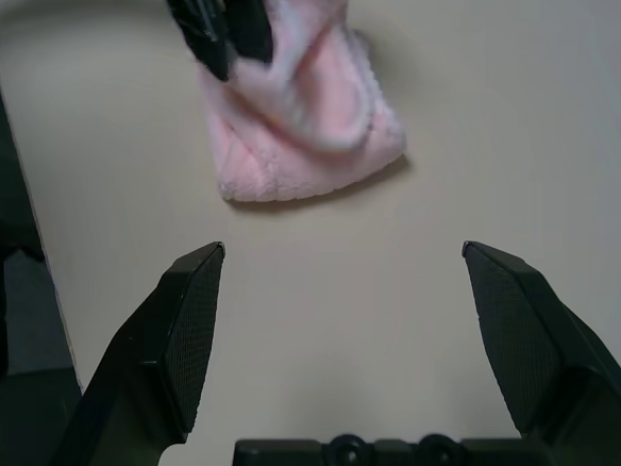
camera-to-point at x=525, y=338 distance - 9 centimeters
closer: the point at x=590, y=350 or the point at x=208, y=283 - the point at x=590, y=350
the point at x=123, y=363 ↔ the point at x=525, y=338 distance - 8 centimeters
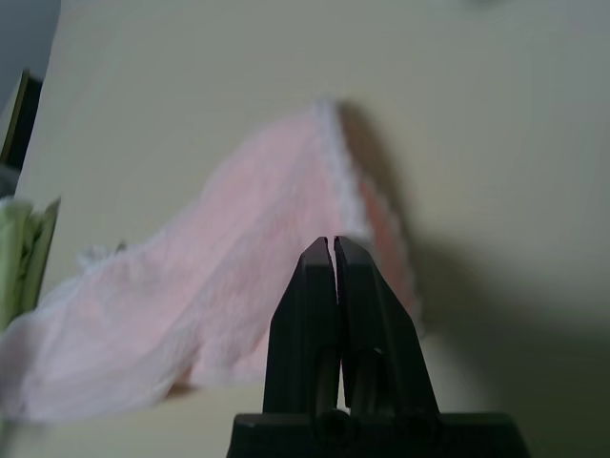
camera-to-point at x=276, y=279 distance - 17 centimeters
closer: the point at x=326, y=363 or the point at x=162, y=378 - the point at x=326, y=363
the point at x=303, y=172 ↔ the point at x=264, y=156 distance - 3 centimeters
